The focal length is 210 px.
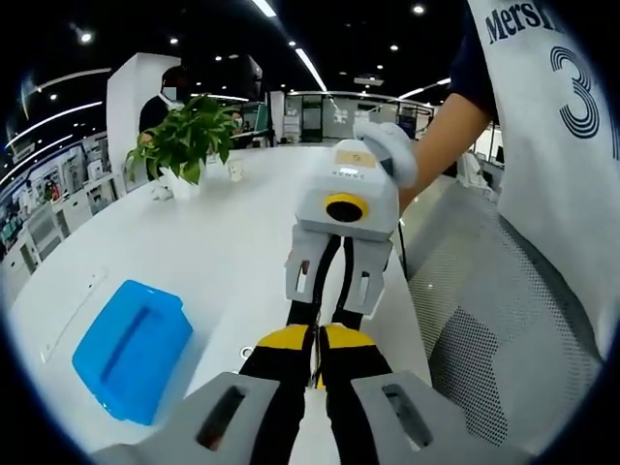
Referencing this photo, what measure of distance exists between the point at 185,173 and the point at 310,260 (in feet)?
1.768

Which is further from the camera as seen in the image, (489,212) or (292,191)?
(292,191)

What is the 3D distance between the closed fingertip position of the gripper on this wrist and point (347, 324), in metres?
0.033

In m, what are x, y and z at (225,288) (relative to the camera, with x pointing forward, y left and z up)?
(0.275, 0.131, -0.079)

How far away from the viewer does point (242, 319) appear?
0.230 metres

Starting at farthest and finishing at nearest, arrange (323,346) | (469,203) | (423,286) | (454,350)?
(423,286) > (469,203) > (454,350) > (323,346)

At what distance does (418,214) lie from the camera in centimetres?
238.4

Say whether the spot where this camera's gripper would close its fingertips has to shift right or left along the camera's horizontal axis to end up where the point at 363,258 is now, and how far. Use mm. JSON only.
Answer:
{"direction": "right", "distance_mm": 35}

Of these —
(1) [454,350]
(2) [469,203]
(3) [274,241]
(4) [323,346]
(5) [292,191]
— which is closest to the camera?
(4) [323,346]

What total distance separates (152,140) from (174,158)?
4.81 inches

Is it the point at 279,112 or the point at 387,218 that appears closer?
the point at 387,218

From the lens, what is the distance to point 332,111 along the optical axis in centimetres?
544.9

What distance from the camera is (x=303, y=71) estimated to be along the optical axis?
4.136 meters

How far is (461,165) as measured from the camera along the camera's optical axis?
1779 mm

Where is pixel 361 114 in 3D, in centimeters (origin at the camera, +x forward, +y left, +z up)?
(539.4, -145.5, 365.5)

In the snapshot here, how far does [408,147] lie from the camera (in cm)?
12.1

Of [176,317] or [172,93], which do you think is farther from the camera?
[172,93]

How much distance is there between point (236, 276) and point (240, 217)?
21.3 cm

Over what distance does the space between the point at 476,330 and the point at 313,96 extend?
22.050ft

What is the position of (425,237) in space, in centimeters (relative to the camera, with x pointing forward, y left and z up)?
(30.7, -18.6, -0.6)

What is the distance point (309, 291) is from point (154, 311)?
23.9cm

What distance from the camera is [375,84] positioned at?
456.0 centimetres

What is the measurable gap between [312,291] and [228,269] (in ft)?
0.688

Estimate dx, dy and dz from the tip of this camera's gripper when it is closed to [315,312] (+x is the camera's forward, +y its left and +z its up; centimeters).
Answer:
(3.3, 0.3, -0.1)

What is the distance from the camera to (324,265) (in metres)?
0.168

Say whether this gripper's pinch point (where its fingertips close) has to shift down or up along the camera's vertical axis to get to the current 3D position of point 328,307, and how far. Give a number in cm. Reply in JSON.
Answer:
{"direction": "down", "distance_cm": 3.6}

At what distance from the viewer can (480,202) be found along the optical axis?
0.704ft
